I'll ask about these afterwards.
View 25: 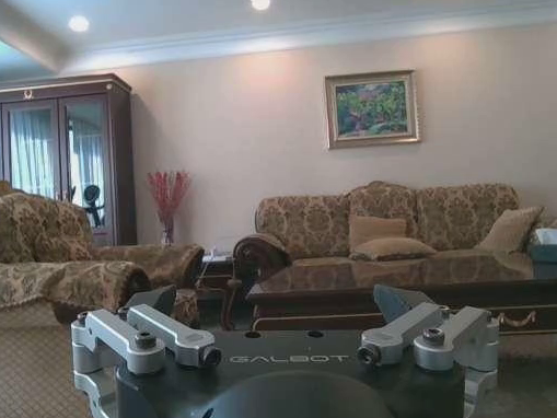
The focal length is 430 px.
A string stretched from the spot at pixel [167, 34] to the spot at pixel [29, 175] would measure 1.78 m.
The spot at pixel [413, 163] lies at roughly 3.85 m from the camera.
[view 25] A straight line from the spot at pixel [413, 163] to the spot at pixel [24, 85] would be 3.45 m long.
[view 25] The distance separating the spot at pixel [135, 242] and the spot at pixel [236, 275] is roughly 1.23 m.
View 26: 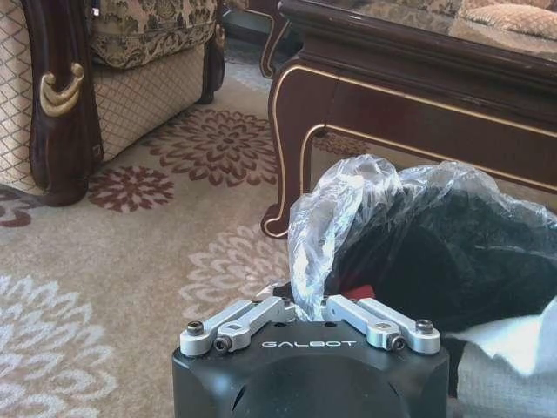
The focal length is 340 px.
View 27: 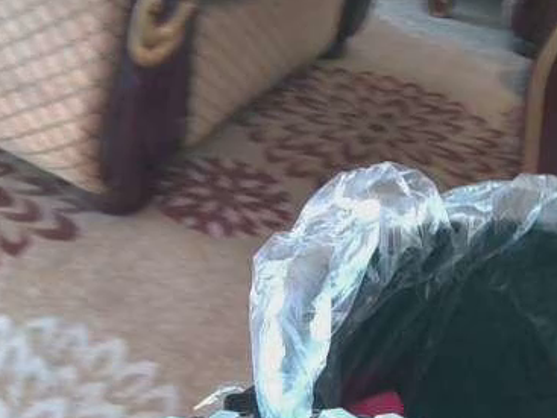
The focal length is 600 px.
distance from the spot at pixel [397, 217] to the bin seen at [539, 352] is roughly 0.10 m
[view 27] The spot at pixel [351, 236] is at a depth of 0.20 m.
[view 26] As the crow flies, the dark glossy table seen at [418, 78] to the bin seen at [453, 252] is 0.43 m.
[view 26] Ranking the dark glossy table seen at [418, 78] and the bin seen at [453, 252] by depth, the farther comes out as the dark glossy table.
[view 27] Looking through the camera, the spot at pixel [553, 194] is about 0.26 m away.
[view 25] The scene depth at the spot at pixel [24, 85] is 3.54 m.
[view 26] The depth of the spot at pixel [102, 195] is 0.87 m.
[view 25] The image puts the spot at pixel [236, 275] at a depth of 3.00 m.
